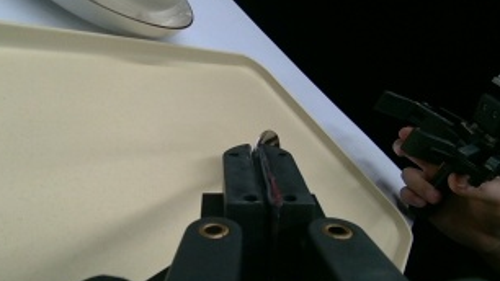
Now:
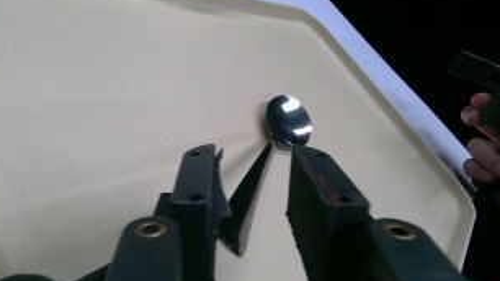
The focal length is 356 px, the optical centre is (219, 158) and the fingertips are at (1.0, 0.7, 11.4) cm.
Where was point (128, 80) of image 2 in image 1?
[68, 136]
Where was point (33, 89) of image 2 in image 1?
out of view
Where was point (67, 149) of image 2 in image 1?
[2, 208]
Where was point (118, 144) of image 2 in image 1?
[55, 199]
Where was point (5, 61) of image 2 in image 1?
out of view
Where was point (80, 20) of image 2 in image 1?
[21, 80]
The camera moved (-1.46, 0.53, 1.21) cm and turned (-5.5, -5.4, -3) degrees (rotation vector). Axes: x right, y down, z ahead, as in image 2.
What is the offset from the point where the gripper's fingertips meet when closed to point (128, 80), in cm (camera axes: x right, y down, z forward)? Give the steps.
In image 1: (68, 136)
Lens distortion: small
With the camera's turn undone = (68, 136) rotated by (5.5, 5.4, 3) degrees = (107, 96)
Disparity in x = 107 − 128 = -21 px
Pixels from centre = 107 − 219 = -112 px
Depth = (focal length × move right − pixels from centre × move ahead) / disparity = (356 × (-1.46) − (-112) × 1.21) / (-21) = (-519.76 − (-135.52)) / (-21) = -384.24 / (-21) = 18.3 cm
Right of the camera = (x − centre x) × depth / focal length = (128 − 219) × 18.3 / 356 = -4.7 cm
Down from the camera = (y − centre y) × depth / focal length = (80 − 158) × 18.3 / 356 = -4.0 cm
Offset = (right, down, depth) − fingertips = (-4.7, -4.0, 18.3) − (1.0, 0.7, 11.4) = (-5.7, -4.7, 6.9) cm
If I closed now, would that point be between the fingertips? no
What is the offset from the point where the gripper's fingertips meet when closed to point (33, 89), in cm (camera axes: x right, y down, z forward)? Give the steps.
In image 1: out of view, so can't triangulate
Depth by eye ≈ 14.3 cm
Right of the camera = (x − centre x) × depth / focal length = (33 − 219) × 14.3 / 356 = -7.5 cm
Down from the camera = (y − centre y) × depth / focal length = (89 − 158) × 14.3 / 356 = -2.8 cm
Offset = (right, down, depth) − fingertips = (-7.5, -2.8, 14.3) − (1.0, 0.7, 11.4) = (-8.5, -3.5, 2.9) cm
If I closed now, would that point be between the fingertips? no
